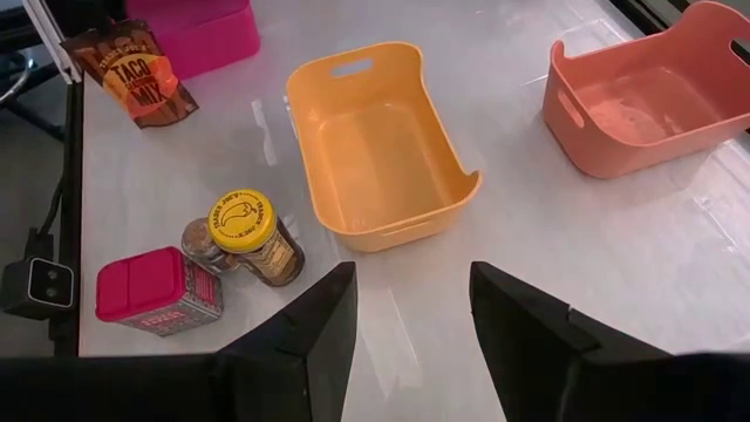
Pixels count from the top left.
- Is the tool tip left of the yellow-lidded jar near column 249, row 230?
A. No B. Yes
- A
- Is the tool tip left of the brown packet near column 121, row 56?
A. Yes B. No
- B
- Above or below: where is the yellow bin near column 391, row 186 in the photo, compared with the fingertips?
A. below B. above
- B
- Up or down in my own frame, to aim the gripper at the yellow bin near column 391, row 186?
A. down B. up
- A
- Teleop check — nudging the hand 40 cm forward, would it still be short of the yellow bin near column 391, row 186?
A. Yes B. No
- B
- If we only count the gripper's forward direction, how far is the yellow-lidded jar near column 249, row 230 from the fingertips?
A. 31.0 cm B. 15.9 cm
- B
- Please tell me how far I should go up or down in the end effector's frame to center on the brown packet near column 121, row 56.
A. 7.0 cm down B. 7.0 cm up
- B
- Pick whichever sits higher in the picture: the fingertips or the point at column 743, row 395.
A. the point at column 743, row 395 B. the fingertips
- B
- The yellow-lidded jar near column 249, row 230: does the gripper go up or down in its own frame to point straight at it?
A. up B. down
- B
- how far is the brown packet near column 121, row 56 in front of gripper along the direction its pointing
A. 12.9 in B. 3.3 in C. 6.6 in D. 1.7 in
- A
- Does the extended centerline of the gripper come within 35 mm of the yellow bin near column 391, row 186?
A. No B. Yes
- A
